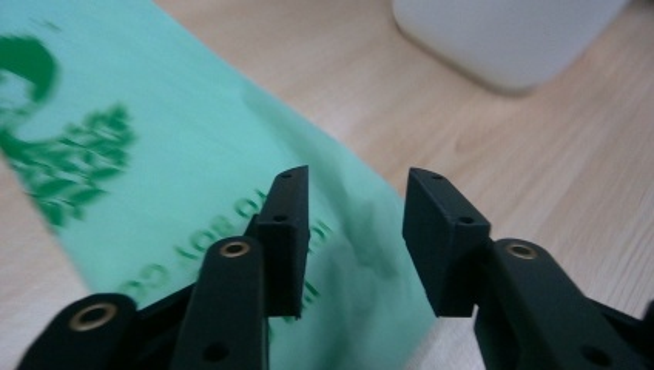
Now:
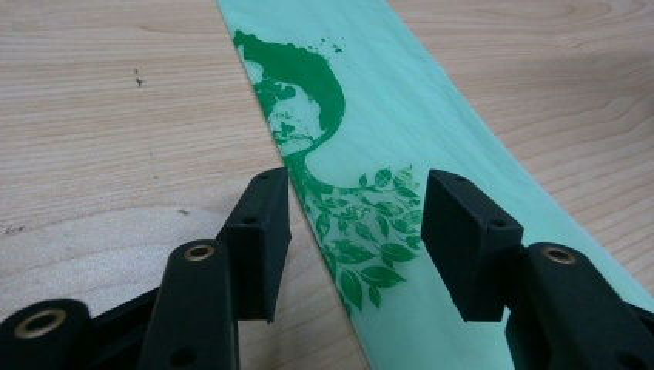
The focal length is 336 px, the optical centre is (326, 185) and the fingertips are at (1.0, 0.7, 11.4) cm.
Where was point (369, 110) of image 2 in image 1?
[85, 70]
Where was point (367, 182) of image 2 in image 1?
[73, 126]
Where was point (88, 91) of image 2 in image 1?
out of view
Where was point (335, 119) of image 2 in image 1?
[49, 89]
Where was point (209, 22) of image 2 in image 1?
out of view
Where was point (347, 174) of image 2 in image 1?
[54, 127]
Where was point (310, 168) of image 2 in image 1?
[16, 134]
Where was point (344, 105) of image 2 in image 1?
[61, 75]
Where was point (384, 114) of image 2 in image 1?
[100, 69]
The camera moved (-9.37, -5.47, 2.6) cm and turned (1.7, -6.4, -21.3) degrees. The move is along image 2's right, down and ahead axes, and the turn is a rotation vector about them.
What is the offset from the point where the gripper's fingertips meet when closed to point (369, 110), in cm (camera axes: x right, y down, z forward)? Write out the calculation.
In image 1: (85, 70)
Lens distortion: small
Corrected for the turn = (85, 70) rotated by (-1.7, 6.4, 21.3) degrees = (190, 20)
Disparity in x = 190 - 369 = -179 px
Pixels from centre = 190 - 326 = -136 px
Depth = (focal length * move right - pixels from centre * move ahead) / disparity = (336 * (-9.37) - (-136) * 2.6) / (-179) = (-3148.32 - (-353.6)) / (-179) = -2794.72 / (-179) = 15.6 cm
Right of the camera = (x - centre x) * depth / focal length = (369 - 326) * 15.6 / 336 = 2.0 cm
Down from the camera = (y - centre y) * depth / focal length = (110 - 185) * 15.6 / 336 = -3.5 cm
From the fingertips = (right, down, depth) - fingertips = (2.0, -3.5, 15.6) - (1.0, 0.7, 11.4) = (1.0, -4.2, 4.2) cm
Between the fingers? no
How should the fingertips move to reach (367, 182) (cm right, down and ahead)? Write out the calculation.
In image 1: (73, 126)
Lens distortion: small
Corrected for the turn = (73, 126) rotated by (-1.7, 6.4, 21.3) degrees = (161, 65)
Disparity in x = 161 - 367 = -206 px
Pixels from centre = 161 - 326 = -165 px
Depth = (focal length * move right - pixels from centre * move ahead) / disparity = (336 * (-9.37) - (-165) * 2.6) / (-206) = (-3148.32 - (-429)) / (-206) = -2719.32 / (-206) = 13.2 cm
Right of the camera = (x - centre x) * depth / focal length = (367 - 326) * 13.2 / 336 = 1.6 cm
Down from the camera = (y - centre y) * depth / focal length = (182 - 185) * 13.2 / 336 = -0.1 cm
From the fingertips = (right, down, depth) - fingertips = (1.6, -0.1, 13.2) - (1.0, 0.7, 11.4) = (0.6, -0.8, 1.8) cm
Between the fingers? no
